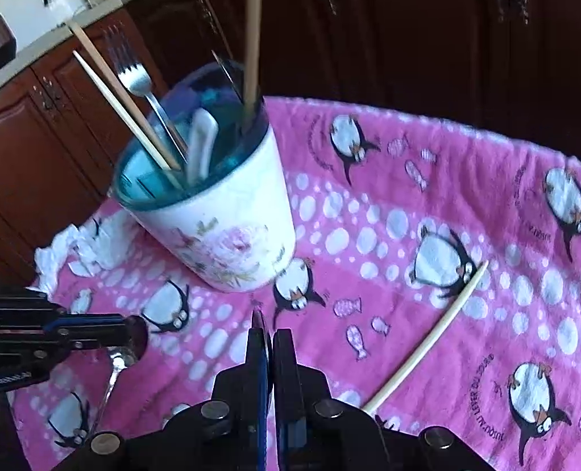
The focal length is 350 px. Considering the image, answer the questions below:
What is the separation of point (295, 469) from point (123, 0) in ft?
4.58

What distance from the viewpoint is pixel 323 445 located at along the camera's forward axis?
6.9cm

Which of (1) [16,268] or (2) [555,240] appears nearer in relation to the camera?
(2) [555,240]

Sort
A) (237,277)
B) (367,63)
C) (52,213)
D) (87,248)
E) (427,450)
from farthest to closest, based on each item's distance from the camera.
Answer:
(52,213) > (367,63) > (87,248) > (237,277) > (427,450)

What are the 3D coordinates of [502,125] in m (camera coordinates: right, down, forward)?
(0.525, -0.272, 0.718)

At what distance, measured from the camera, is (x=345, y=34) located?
76.5 centimetres

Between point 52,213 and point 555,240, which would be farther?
point 52,213

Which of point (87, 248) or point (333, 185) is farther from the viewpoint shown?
point (87, 248)

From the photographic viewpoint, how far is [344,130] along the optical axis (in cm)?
30.1

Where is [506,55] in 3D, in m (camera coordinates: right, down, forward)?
(0.477, -0.392, 0.583)

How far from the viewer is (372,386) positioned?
0.647ft

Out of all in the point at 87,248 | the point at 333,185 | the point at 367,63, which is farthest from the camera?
the point at 367,63

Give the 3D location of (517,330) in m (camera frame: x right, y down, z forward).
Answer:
(0.148, 0.059, 0.187)

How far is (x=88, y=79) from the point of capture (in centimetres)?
96.2

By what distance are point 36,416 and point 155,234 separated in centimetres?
21.8

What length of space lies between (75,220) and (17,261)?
0.26 metres

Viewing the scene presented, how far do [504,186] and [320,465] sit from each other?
0.761 ft

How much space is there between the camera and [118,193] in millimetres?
212

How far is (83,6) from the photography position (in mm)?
1220

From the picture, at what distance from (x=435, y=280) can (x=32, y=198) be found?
116.9 cm

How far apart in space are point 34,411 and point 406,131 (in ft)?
1.36

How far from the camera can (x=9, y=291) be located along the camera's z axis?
0.20 m

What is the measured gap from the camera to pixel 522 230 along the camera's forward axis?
0.693ft
